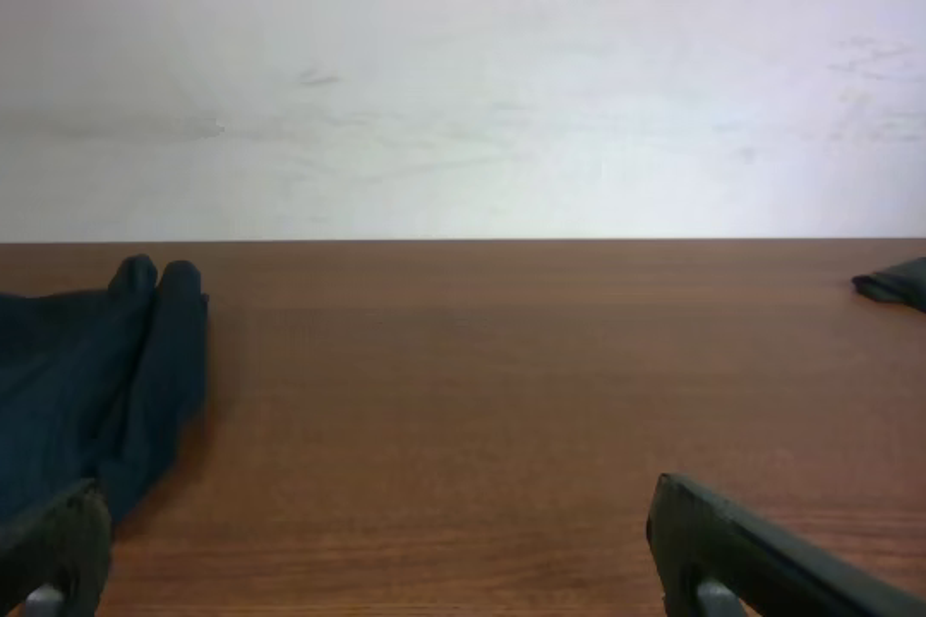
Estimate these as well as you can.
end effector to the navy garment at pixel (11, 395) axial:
18.1 cm
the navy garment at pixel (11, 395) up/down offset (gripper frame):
10.3 cm down
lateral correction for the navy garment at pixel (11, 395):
left
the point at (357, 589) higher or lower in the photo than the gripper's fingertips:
lower
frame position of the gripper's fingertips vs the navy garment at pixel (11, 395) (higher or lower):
lower
